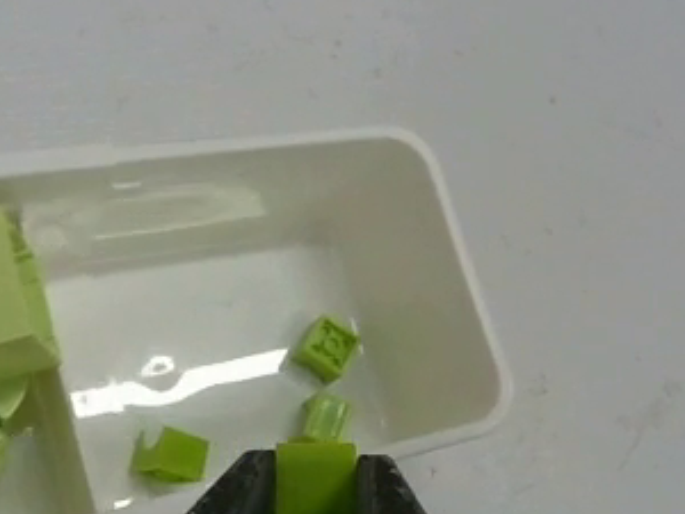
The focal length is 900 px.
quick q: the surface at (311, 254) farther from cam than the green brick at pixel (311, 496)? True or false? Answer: true
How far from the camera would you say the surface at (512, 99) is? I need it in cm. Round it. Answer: 39
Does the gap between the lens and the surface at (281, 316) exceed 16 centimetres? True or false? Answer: true
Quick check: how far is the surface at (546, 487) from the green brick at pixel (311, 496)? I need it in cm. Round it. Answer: 21
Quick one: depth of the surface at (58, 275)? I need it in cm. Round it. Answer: 28
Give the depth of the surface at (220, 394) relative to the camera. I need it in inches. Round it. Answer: 11
